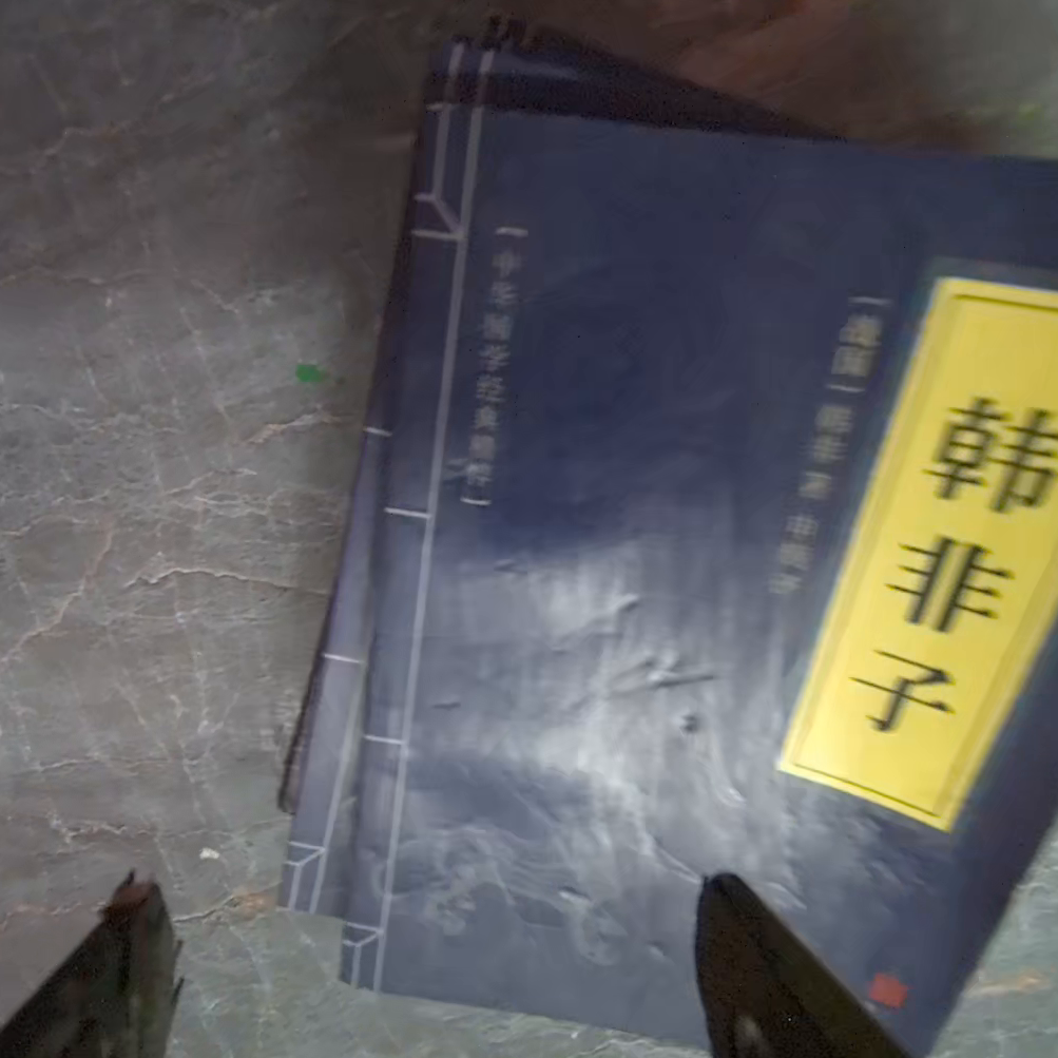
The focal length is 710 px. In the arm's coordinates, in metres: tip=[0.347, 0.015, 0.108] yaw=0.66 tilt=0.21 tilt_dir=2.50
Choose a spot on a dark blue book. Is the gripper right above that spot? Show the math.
Dark blue book: pixel (833, 418)
Where the gripper would land: (451, 680)
Offset right in the picture ≈ 0.067 m
Offset up in the picture ≈ 0.056 m
Picture right, in the arm's axes = (cos(yaw), sin(yaw)) = (cos(0.66), sin(0.66)) = (0.790, 0.613)
Picture up, in the arm's axes = (-sin(yaw), cos(yaw)) = (-0.613, 0.790)
Move = offset right * picture right + offset up * picture up = 0.067 * (0.790, 0.613) + 0.056 * (-0.613, 0.790) = (0.019, 0.085) m
Goal = tip + move = (0.347, 0.015) + (0.019, 0.085) = (0.366, 0.100) m
Length of the move = sqrt(0.019^2 + 0.085^2) = 0.087 m
Lined up (within 0.02 m)? 0.087 >= 0.02, so no
